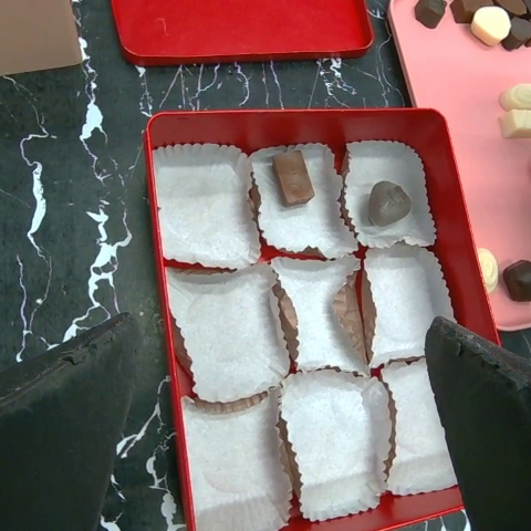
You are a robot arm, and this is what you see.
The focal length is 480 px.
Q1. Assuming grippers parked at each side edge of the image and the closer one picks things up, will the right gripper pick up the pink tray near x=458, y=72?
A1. yes

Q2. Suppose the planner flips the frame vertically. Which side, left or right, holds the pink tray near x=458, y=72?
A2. right

